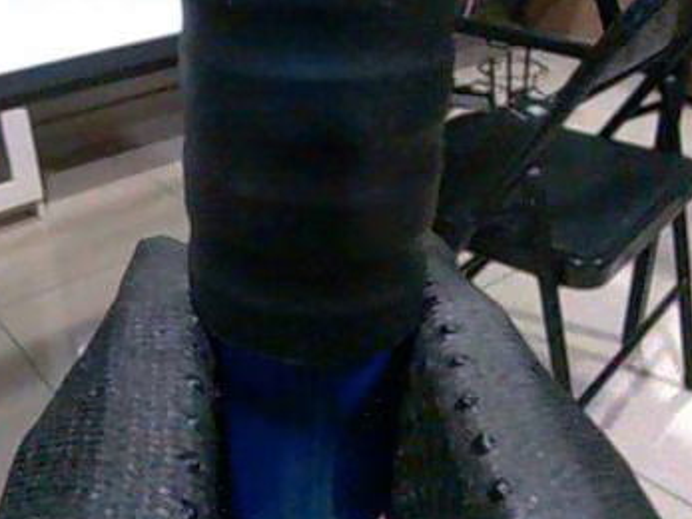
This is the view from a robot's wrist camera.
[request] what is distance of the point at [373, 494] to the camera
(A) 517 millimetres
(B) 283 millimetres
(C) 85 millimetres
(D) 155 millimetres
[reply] C
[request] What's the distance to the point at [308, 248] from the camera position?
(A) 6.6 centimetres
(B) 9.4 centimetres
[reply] A
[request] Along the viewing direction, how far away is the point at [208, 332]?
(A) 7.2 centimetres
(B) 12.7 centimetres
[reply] A
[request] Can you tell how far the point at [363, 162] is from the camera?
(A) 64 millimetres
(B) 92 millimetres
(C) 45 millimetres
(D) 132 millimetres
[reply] A
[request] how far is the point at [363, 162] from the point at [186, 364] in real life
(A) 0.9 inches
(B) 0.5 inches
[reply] A
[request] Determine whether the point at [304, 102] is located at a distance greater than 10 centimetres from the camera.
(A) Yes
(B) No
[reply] B
